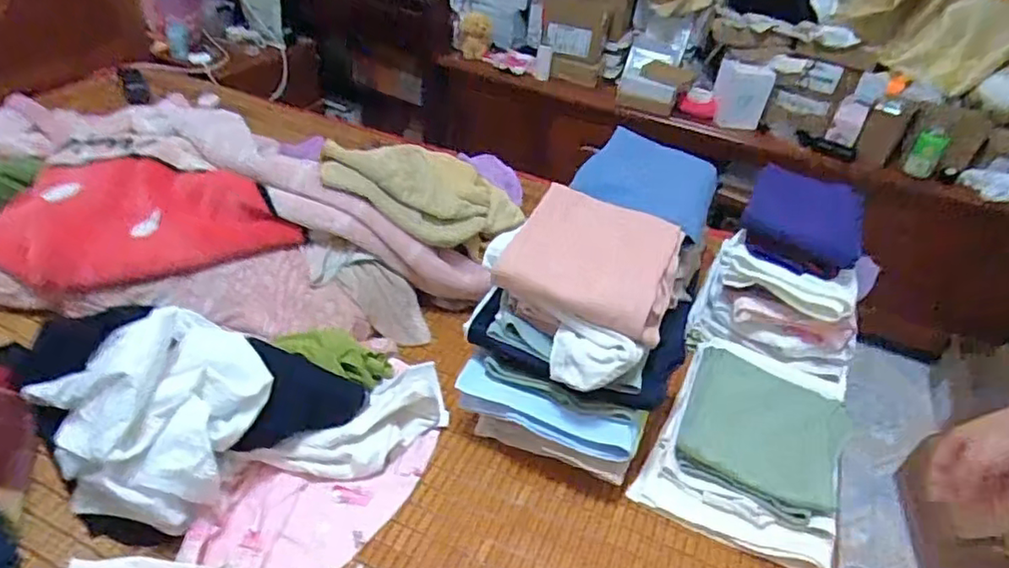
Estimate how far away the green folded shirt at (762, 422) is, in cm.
89.3
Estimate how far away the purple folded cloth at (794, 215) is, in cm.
106.7
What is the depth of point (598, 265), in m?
0.827
